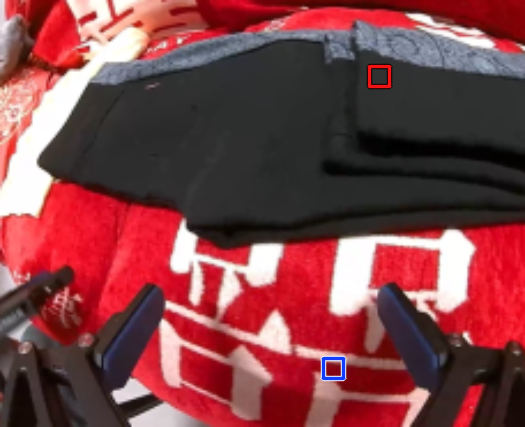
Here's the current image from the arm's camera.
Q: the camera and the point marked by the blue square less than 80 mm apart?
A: No
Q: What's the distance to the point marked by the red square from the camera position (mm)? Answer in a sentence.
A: The depth is 116 mm.
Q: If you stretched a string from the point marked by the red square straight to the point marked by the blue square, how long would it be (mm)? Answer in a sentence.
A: It's about 163 mm.
